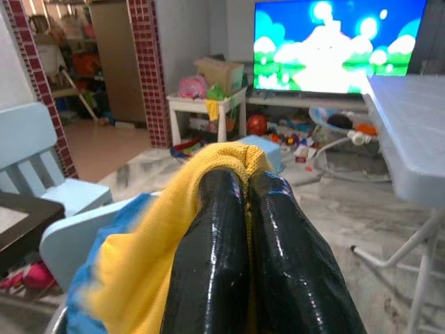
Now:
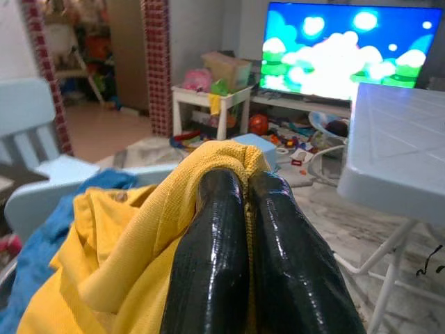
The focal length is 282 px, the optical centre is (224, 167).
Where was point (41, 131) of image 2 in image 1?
[44, 157]
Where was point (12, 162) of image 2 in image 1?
[19, 192]
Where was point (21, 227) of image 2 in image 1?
[58, 266]
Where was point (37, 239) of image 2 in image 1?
[86, 280]
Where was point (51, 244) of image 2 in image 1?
hidden
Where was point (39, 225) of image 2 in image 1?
[76, 261]
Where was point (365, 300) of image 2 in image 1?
[395, 293]
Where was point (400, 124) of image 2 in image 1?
[431, 115]
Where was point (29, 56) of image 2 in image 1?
[24, 81]
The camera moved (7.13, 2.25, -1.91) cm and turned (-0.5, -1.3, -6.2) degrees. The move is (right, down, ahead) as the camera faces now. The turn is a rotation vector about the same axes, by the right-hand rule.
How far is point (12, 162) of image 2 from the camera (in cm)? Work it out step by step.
Match in image 1: (19, 192)
Lens distortion: small
Without the rotation = (19, 192) rotated by (0.5, 1.3, 6.2) degrees = (27, 168)
Shift in x = 27 - 12 = 15 px
Pixels from centre = 27 - 224 = -197 px
Depth = (focal length · move right - pixels from centre · move ahead) / shift = (282 · 7.13 - (-197) · (-1.91)) / 15 = (2010.66 - 376.27) / 15 = 1634.39 / 15 = 109.0 cm
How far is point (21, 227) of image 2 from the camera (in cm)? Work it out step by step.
Match in image 1: (58, 266)
Lens distortion: small
Without the rotation = (58, 266) rotated by (0.5, 1.3, 6.2) degrees = (58, 244)
Shift in x = 58 - 21 = 37 px
Pixels from centre = 58 - 224 = -166 px
Depth = (focal length · move right - pixels from centre · move ahead) / shift = (282 · 7.13 - (-166) · (-1.91)) / 37 = (2010.66 - 317.06) / 37 = 1693.6 / 37 = 45.8 cm
